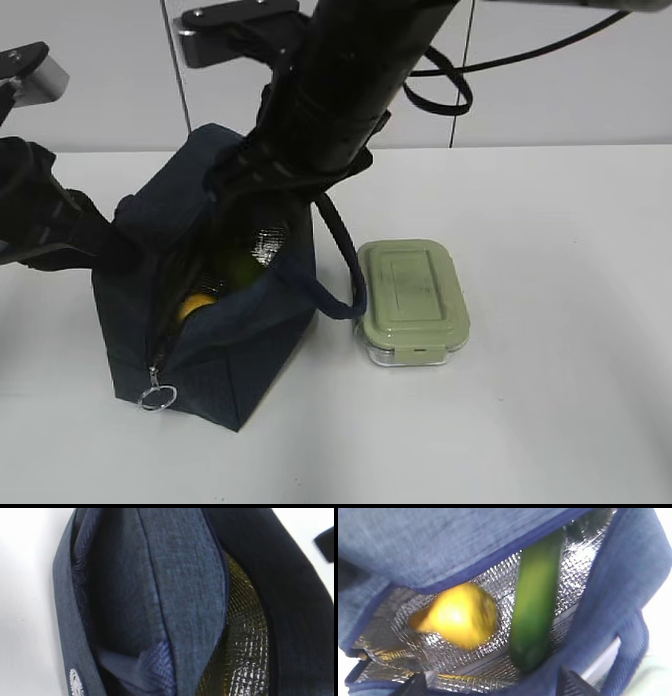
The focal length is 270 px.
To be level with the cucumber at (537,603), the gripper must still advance 11.4 centimetres.
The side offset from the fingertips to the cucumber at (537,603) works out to 3.9 centimetres right.
